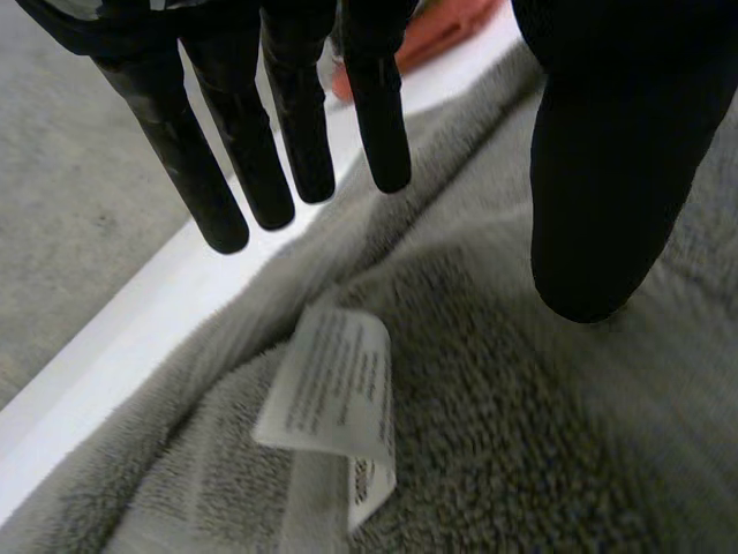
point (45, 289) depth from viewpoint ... 52.7 centimeters
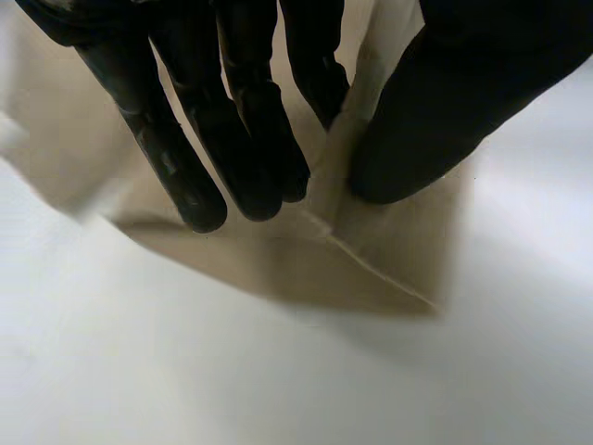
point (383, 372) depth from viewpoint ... 19.5 centimeters
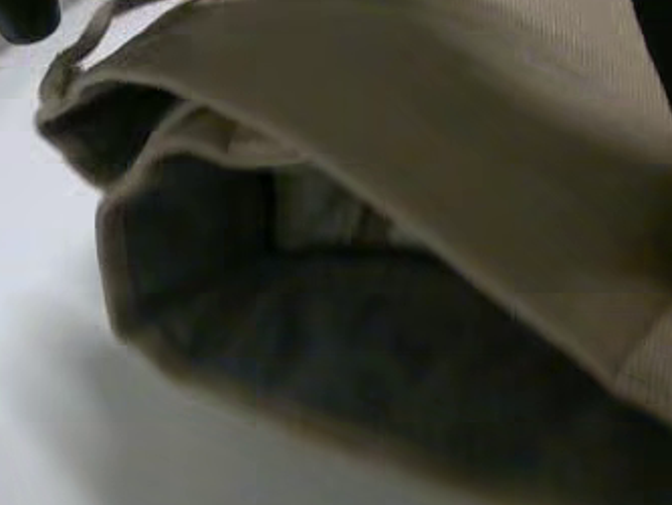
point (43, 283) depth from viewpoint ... 24.3 centimeters
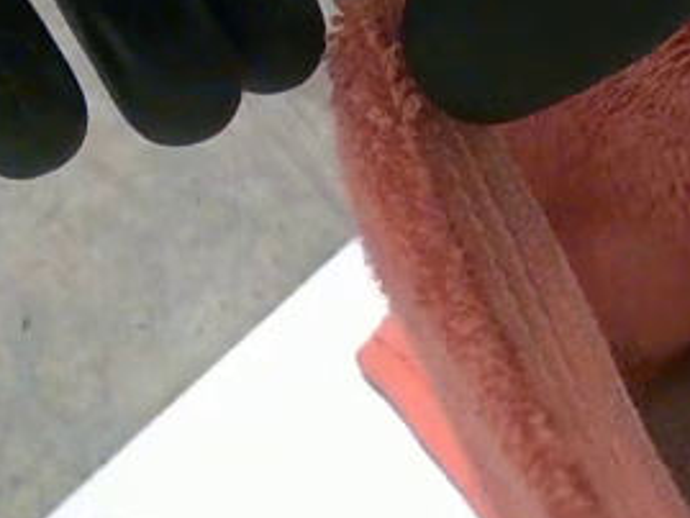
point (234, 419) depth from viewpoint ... 54.0 centimeters
